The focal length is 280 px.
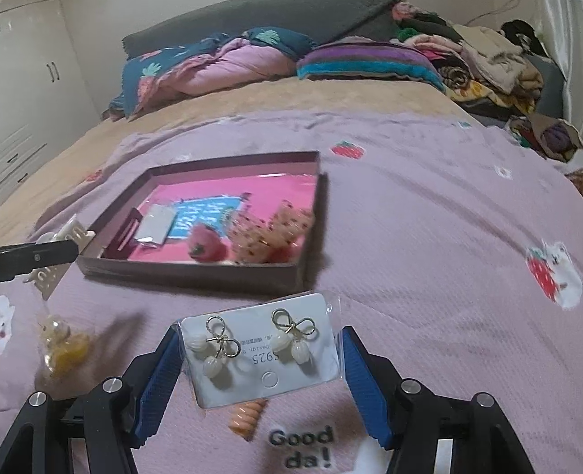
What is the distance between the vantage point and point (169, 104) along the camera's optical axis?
3.956ft

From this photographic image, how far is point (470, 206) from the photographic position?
0.965ft

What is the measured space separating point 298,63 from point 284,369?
1256mm

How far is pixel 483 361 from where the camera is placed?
163mm

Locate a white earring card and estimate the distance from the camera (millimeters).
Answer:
(264, 353), 109 millimeters

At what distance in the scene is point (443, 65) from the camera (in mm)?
1110

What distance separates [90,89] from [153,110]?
184.0 cm

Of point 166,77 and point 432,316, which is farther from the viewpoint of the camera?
point 166,77

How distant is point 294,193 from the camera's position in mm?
369

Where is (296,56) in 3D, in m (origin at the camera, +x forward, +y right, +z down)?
(1.110, 0.046, -0.854)

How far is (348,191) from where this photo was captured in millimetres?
349

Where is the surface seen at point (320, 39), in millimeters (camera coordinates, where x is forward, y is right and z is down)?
(1560, 241, -1377)

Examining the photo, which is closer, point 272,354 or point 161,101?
point 272,354

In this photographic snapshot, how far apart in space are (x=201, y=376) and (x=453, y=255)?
254mm

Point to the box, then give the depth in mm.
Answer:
[192,276], 244 mm

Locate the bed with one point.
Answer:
[384,190]

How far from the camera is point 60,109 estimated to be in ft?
5.635

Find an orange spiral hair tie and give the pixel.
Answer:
(248, 418)

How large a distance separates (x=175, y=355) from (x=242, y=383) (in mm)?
31

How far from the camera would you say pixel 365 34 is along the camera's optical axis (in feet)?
4.893

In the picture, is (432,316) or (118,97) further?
(118,97)
